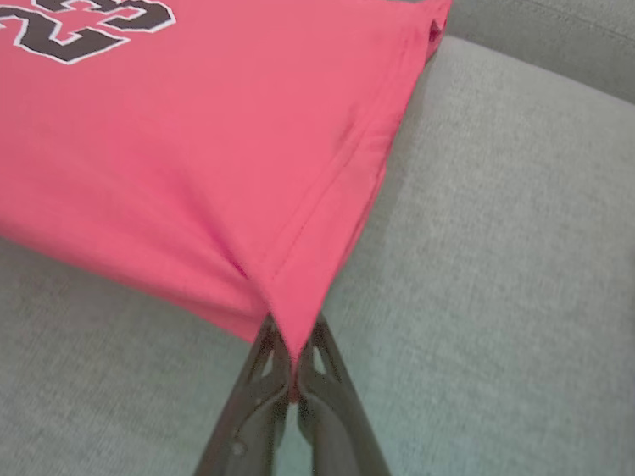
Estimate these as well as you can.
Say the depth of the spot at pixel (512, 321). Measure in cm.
Its depth is about 17.7 cm.
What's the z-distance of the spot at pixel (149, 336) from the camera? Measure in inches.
The camera is 6.1 in from the spot at pixel (149, 336).
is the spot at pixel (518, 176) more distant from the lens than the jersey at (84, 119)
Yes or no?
yes
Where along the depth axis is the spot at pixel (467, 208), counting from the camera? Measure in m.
Approximately 0.205 m.
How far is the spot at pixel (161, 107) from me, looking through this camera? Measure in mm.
Around 178 mm.
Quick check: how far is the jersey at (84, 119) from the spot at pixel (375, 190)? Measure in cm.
Just about 12.2 cm.
